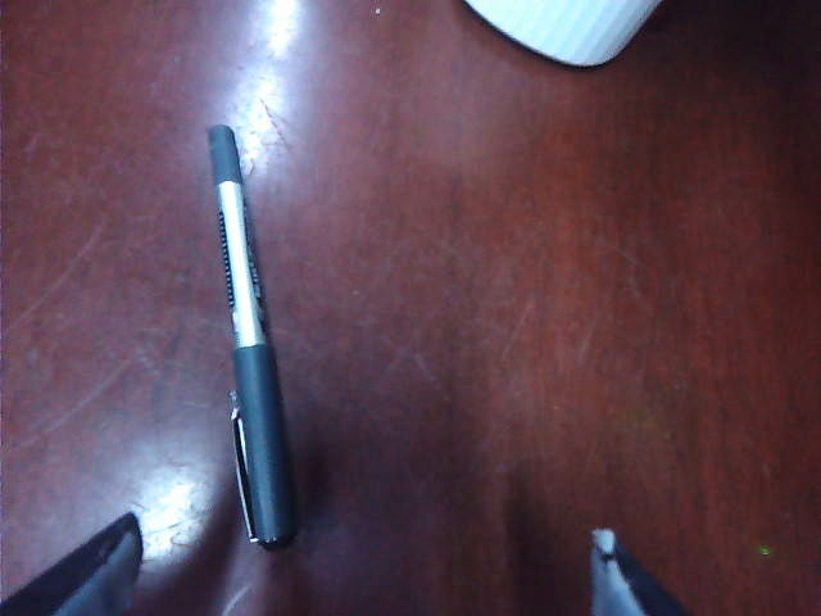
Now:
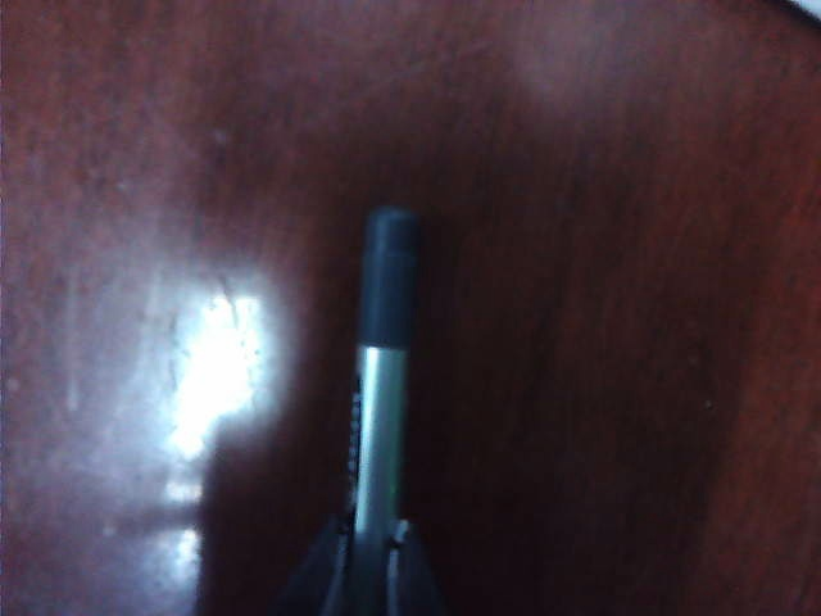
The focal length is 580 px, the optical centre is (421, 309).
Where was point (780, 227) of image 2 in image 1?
[563, 153]
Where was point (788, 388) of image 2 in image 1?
[586, 218]
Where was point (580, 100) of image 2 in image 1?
[467, 108]
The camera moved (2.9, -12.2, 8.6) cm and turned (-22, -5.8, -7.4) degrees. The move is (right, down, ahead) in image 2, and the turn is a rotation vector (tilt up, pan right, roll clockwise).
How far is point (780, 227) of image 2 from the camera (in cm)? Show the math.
Match in image 1: (563, 153)
Lens distortion: small
Without the rotation = (563, 153) rotated by (22, 5.8, 7.4) degrees = (705, -109)
Disparity in y = -109 - 227 = -336 px
Pixels from centre = -109 - 309 = -418 px
Depth = (focal length * move down - pixels from centre * move ahead) / disparity = (580 * (-12.2) - (-418) * 8.6) / (-336) = (-7076 - (-3594.8)) / (-336) = -3481.2 / (-336) = 10.4 cm
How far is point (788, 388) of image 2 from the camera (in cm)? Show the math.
Match in image 1: (586, 218)
Lens distortion: small
Without the rotation = (586, 218) rotated by (22, 5.8, 7.4) degrees = (710, -15)
Disparity in y = -15 - 388 = -403 px
Pixels from centre = -15 - 309 = -324 px
Depth = (focal length * move down - pixels from centre * move ahead) / disparity = (580 * (-12.2) - (-324) * 8.6) / (-403) = (-7076 - (-2786.4)) / (-403) = -4289.6 / (-403) = 10.6 cm
